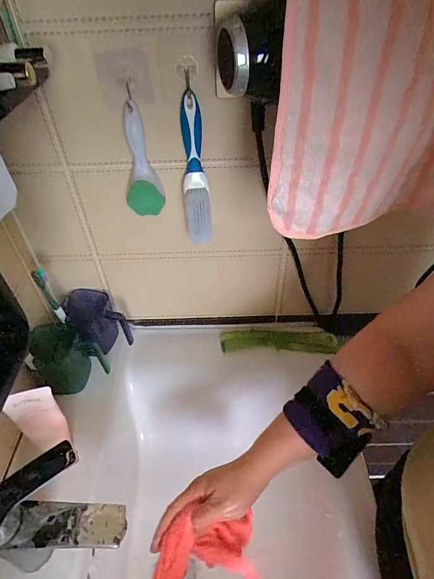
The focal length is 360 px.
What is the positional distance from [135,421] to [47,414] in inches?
7.43

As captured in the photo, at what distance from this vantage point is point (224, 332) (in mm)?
686

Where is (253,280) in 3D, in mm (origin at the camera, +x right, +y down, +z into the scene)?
(62, -14, 615)

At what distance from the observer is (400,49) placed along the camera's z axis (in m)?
0.24

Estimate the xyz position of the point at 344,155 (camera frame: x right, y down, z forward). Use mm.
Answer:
(100, -106, 285)

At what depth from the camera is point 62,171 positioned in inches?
19.23

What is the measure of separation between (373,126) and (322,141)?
0.128ft

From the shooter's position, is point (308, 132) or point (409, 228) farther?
point (409, 228)

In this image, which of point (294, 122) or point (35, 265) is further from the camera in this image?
point (35, 265)

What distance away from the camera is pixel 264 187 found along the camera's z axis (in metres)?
0.49

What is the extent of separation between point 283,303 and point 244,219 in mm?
185

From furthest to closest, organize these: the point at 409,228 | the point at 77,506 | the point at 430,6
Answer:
the point at 409,228 → the point at 77,506 → the point at 430,6

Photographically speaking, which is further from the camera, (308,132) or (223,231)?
(223,231)

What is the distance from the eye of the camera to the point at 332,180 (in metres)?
0.30

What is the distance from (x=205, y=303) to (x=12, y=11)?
459mm

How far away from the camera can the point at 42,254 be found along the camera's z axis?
57.8cm

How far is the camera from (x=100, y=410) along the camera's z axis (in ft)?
1.98

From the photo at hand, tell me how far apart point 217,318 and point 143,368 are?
0.17m

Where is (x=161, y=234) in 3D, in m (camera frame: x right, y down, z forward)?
(-0.086, -0.085, 0.561)

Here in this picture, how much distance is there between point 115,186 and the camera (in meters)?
0.50

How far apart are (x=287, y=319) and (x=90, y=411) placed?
1.271 feet

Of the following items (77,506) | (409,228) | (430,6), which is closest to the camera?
(430,6)

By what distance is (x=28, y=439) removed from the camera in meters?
0.49
